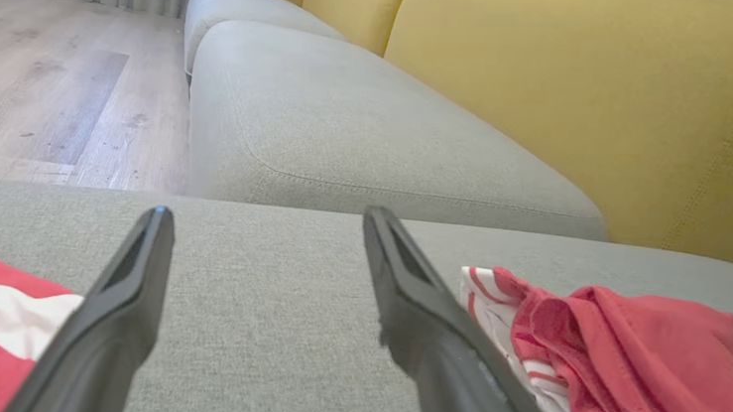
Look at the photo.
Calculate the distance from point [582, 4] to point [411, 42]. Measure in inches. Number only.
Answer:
24.3
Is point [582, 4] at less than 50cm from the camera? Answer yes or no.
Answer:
No
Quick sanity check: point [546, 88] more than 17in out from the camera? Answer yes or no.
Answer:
Yes
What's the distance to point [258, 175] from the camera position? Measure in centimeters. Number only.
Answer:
56.9
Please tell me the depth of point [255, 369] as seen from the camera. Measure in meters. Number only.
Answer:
0.220
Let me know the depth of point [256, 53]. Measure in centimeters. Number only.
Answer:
101.7
